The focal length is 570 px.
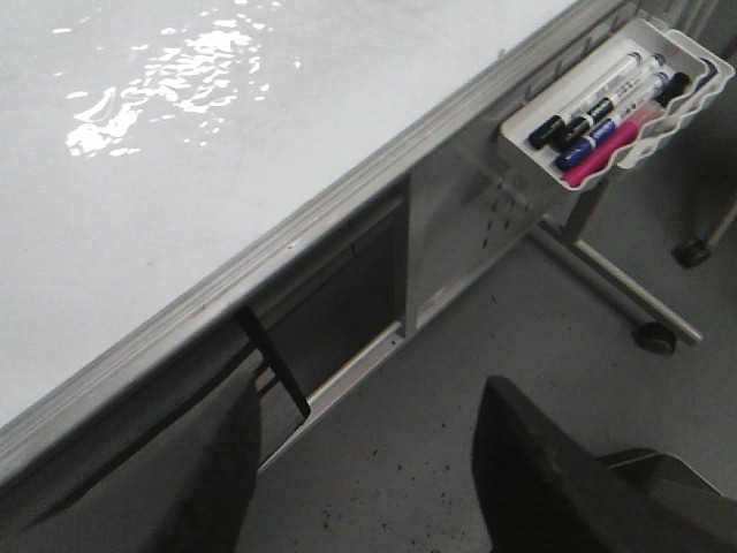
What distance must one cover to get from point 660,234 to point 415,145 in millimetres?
1108

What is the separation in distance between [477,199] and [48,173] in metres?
0.416

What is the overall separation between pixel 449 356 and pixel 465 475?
0.218m

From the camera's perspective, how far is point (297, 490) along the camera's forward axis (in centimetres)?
101.0

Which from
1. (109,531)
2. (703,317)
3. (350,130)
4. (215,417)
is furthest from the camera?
(703,317)

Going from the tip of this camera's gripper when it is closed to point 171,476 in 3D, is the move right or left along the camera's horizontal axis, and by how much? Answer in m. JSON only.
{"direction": "left", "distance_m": 0.025}

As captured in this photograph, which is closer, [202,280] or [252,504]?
[202,280]

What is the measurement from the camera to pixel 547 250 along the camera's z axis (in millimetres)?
1224

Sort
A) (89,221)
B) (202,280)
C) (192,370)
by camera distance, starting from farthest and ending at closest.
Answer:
(192,370)
(202,280)
(89,221)

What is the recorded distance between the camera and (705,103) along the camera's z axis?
0.520 m

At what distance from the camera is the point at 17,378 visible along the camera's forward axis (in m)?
0.233

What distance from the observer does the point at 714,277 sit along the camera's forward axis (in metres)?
1.183

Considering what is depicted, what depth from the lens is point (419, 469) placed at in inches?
40.16

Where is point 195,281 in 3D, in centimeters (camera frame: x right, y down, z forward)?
(-8.1, 1.3, 26.4)

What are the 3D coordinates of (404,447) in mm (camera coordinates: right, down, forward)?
(64, 353, 1038)

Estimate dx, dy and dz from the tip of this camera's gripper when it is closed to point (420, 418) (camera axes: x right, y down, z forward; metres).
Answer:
(0.096, 0.275, 0.946)

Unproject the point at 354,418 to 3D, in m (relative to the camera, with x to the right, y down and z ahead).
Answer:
(-0.029, 0.309, 1.064)

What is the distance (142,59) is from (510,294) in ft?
3.391

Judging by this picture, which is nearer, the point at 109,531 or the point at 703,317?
the point at 109,531

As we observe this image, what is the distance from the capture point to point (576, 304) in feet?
3.821

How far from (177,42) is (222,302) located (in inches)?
4.55

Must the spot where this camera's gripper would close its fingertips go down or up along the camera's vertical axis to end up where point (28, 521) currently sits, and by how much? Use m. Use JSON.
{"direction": "down", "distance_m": 0.119}

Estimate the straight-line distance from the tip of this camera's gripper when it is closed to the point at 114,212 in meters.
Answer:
0.170

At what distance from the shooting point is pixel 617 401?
3.514ft

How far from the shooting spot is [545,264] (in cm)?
120.8

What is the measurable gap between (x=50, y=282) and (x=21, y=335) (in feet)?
0.078

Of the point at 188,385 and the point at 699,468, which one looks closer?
the point at 188,385
